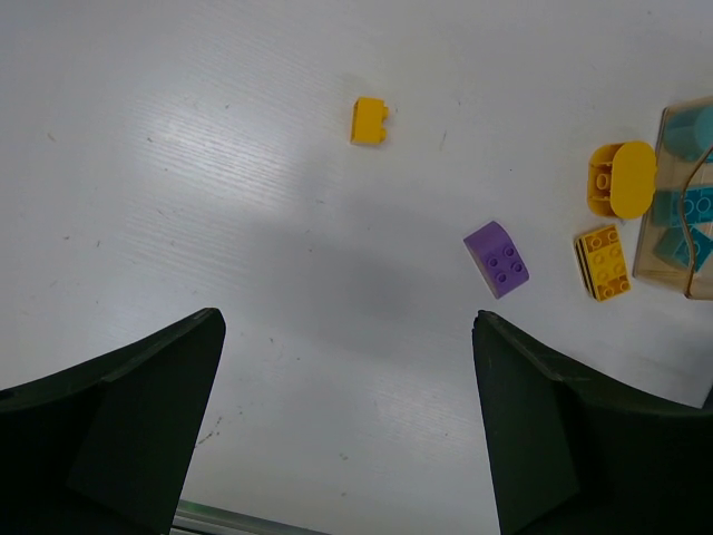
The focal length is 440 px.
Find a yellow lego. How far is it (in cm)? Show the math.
Location: (603, 264)
Edges: (593, 231), (611, 297)
Size in pixels = √((611 − 593)² + (297 − 231)²) = 68 px
Real size ≈ 6.2 cm
Depth = focal length × real size / size in pixels = 440 × 6.2 / 68 = 40.1 cm
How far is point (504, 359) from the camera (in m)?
0.108
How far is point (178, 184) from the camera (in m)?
0.341
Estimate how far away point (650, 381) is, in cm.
42.9
